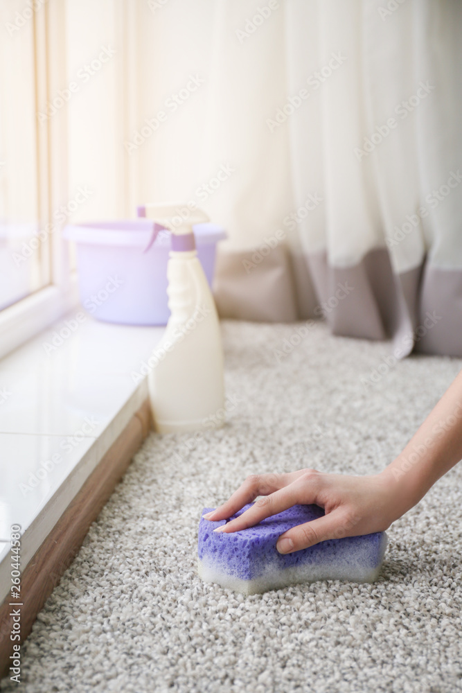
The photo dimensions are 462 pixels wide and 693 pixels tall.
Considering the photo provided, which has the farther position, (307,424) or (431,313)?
(431,313)

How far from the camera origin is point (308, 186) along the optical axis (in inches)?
60.7

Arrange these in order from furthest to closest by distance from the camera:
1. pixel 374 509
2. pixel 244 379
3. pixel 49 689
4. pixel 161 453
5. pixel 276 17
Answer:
1. pixel 276 17
2. pixel 244 379
3. pixel 161 453
4. pixel 374 509
5. pixel 49 689

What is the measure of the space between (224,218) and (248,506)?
1059mm

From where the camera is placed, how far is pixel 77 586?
62 cm

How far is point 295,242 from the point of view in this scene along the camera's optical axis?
1652 millimetres

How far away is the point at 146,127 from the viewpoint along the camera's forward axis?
1.79 metres

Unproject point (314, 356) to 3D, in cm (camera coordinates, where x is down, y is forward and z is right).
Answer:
(2, 141, 19)

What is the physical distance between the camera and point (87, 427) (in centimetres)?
82

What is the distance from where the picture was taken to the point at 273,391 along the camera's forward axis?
118 centimetres

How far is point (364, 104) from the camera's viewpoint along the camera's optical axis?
1.43 meters

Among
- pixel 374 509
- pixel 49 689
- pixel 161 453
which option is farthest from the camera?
pixel 161 453

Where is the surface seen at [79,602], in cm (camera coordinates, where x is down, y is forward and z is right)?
(24, 59, -14)

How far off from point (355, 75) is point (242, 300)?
61 centimetres

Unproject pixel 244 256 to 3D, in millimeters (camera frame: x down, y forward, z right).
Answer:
(-236, 1646, 34)

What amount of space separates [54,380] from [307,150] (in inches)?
34.2

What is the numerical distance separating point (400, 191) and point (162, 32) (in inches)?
32.8

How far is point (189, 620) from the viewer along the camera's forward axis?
573 mm

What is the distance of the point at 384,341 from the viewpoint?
1.54 m

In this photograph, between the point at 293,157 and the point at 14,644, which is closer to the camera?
the point at 14,644

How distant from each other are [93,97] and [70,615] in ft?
4.44

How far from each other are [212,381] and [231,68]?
88cm
